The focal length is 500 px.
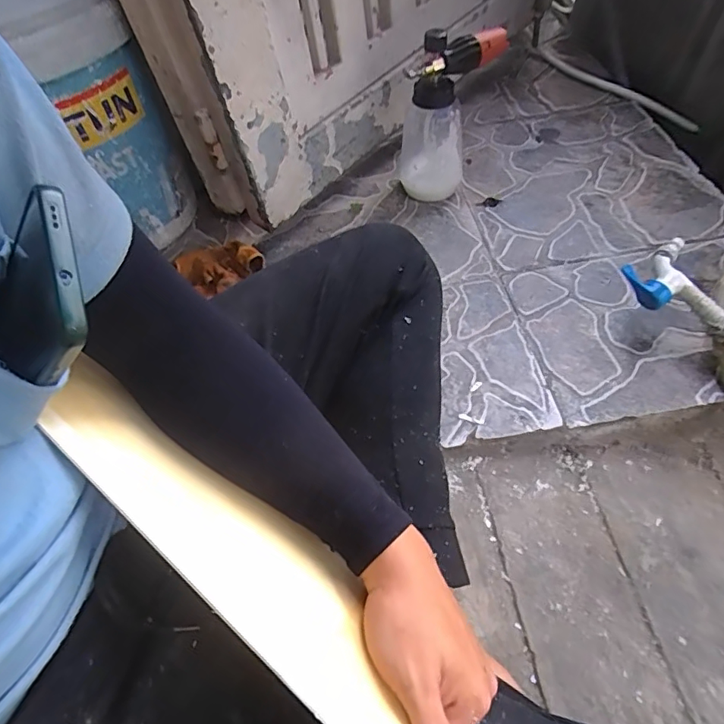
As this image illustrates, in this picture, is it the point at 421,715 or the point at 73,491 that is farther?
the point at 73,491

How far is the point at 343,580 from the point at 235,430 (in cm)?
13.0

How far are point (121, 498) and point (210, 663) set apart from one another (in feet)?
0.47

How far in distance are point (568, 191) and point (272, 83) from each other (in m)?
0.51

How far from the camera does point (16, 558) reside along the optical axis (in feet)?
0.92

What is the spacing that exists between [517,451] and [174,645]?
41.9 centimetres

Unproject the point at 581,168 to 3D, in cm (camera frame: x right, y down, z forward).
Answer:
(39.3, -34.5, 89.8)

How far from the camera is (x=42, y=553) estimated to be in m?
0.29

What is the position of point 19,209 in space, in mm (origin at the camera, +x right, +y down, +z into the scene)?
(-176, -79, 258)

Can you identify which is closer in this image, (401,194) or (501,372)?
(501,372)

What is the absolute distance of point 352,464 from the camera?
360 millimetres

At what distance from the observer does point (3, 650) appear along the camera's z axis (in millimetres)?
275

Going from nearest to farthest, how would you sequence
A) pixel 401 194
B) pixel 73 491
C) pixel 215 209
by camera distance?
1. pixel 73 491
2. pixel 215 209
3. pixel 401 194

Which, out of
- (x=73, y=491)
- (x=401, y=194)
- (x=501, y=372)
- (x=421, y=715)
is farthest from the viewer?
(x=401, y=194)

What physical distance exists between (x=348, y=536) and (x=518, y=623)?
277 mm

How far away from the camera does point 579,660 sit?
0.49 m

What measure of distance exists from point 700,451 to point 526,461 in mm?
241

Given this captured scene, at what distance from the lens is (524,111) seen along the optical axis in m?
1.04

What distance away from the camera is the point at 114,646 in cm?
33.1

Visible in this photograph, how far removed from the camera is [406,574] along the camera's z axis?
0.32 metres

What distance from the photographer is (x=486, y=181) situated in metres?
0.90

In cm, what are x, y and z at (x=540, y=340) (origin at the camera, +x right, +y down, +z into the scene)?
(24.2, -2.9, 68.1)

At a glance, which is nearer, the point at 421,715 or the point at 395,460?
the point at 421,715
